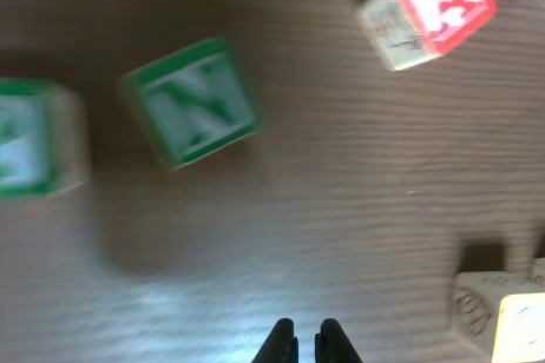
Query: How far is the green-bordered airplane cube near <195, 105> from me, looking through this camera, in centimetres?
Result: That's 11.1 centimetres.
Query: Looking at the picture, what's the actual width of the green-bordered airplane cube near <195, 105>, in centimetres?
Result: Approximately 3.2 centimetres.
